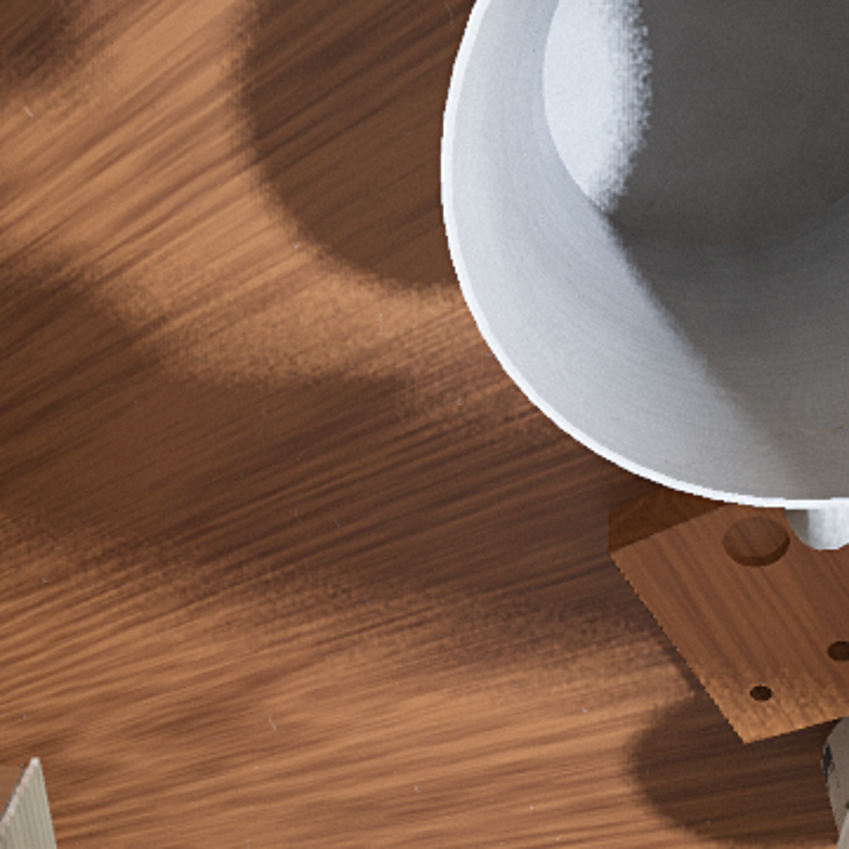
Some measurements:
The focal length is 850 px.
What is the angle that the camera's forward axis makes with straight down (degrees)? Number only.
30
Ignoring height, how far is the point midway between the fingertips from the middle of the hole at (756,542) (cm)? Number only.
8.0
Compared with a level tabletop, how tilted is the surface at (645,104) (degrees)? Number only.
0
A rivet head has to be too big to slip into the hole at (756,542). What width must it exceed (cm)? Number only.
1.7
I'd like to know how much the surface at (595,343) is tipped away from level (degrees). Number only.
89
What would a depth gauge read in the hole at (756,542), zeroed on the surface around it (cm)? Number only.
0.5
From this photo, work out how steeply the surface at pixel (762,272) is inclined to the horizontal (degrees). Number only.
87
